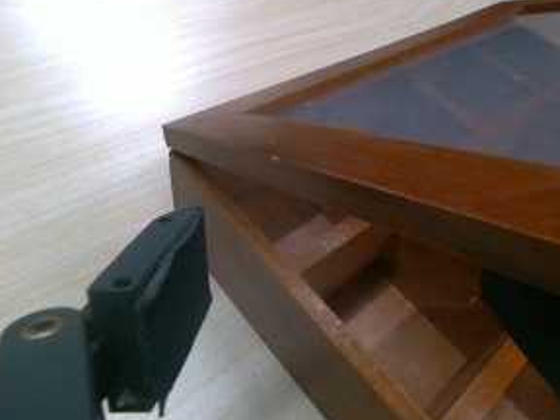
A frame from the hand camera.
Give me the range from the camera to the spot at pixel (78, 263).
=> 0.184m.
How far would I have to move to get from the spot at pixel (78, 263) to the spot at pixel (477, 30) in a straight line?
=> 0.248m.
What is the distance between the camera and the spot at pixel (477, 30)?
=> 0.243m.
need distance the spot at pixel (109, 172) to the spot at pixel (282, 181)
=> 0.143m.
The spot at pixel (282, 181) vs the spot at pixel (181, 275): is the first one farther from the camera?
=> Yes.
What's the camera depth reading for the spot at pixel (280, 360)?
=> 0.163m.
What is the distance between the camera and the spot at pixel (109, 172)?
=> 0.217m.
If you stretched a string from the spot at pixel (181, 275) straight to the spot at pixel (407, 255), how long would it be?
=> 0.116m.
